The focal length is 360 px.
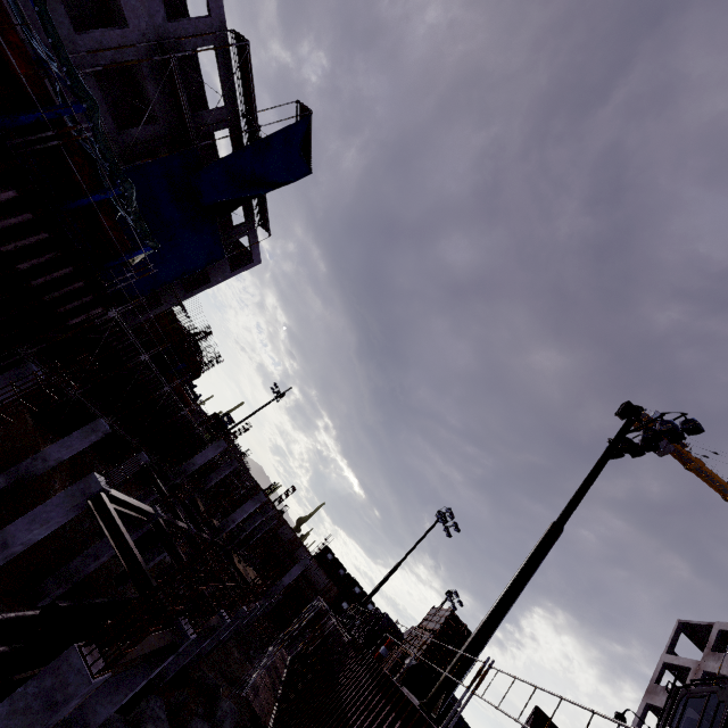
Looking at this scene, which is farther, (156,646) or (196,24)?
(196,24)

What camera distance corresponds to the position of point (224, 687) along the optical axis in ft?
63.8

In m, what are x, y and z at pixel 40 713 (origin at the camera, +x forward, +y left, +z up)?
(4.90, 4.36, -4.71)

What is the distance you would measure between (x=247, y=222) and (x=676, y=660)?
5275cm

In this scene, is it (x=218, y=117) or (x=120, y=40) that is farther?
(x=218, y=117)

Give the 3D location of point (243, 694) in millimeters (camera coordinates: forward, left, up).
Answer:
(13617, 4489, -12362)

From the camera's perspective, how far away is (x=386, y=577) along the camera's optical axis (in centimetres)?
2769

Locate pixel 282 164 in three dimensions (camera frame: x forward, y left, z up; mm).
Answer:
(24156, 5397, 13248)

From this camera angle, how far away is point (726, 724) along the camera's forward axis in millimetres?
5887

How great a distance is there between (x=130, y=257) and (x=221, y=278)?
20.8m

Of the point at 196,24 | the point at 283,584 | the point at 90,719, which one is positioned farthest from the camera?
the point at 283,584

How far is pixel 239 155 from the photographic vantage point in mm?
21625

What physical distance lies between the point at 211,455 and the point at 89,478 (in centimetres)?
1605

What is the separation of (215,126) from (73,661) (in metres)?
25.0

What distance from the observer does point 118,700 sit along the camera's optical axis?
861 cm

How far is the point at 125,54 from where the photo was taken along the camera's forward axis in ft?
54.6

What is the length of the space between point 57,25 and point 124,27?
8.47 feet

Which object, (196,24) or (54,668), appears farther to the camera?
(196,24)

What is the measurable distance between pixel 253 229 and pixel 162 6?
13.6 metres

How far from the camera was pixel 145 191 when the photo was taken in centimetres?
1964

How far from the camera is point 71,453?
53.4ft

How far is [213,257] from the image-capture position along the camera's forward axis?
84.9 feet

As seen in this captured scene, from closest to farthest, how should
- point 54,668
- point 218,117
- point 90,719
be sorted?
point 54,668, point 90,719, point 218,117
